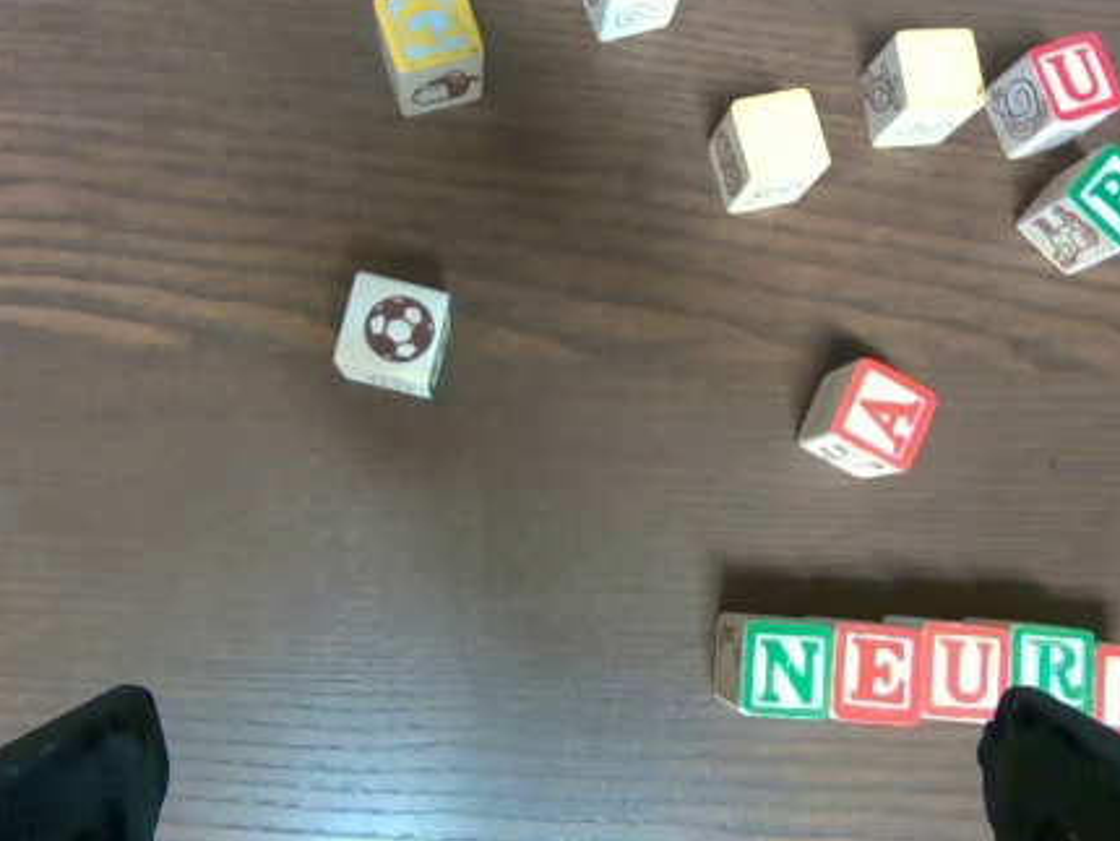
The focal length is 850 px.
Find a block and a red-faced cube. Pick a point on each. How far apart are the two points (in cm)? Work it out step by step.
Block: pixel (423, 11), depth: about 27.8 cm
Red-faced cube: pixel (876, 407), depth: about 27.9 cm
Gap in the image plane: about 19.9 cm
Depth gap = 27.9 - 27.8 = 0.1 cm
Distance = sqrt(gap in the image plane^2 + depth gap^2) = sqrt(19.9^2 + 0.1^2) = 19.9 cm
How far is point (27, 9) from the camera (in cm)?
29.5
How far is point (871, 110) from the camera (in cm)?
32.2
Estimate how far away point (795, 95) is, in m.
0.29
